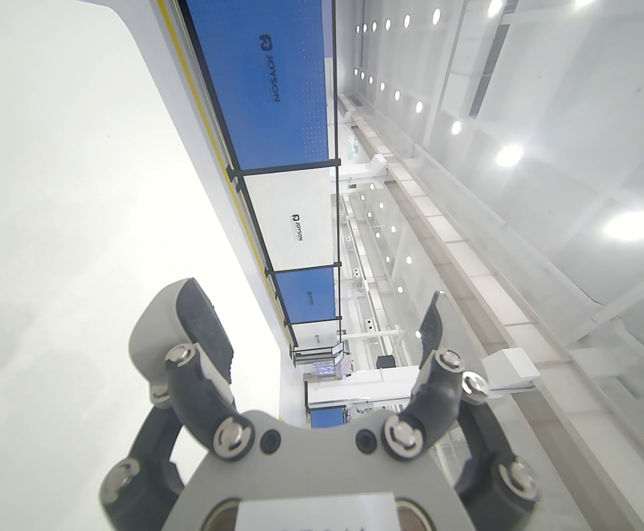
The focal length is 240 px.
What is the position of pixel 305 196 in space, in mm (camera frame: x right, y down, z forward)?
(-135, -854, 2304)

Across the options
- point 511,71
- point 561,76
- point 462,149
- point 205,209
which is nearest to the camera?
point 205,209

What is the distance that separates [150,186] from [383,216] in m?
6.86

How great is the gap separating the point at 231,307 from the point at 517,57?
5210 mm

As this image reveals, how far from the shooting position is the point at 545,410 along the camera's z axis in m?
3.03

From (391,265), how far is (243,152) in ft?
17.09

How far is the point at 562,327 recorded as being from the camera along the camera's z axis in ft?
10.20

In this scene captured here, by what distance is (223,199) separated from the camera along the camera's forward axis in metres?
1.99

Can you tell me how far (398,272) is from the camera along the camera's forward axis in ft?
19.67

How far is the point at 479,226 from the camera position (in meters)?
4.19

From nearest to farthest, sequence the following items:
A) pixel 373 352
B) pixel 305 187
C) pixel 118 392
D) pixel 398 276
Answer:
pixel 118 392, pixel 305 187, pixel 373 352, pixel 398 276

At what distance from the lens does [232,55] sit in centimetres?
158.6

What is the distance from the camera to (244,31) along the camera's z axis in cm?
150.6

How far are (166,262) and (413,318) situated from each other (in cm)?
584.8

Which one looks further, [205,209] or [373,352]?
[373,352]

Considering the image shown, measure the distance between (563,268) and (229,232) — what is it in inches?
168.51

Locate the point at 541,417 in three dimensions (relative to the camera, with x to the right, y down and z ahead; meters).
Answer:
(3.125, 1.925, 3.087)

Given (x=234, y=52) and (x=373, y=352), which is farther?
(x=373, y=352)

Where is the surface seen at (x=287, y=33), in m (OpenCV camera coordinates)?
(-0.216, -1.704, 1.540)

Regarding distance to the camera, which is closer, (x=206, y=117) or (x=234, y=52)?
(x=234, y=52)

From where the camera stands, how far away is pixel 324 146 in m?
2.06

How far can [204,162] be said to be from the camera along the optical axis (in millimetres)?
1710

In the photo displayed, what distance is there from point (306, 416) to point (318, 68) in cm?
472.1
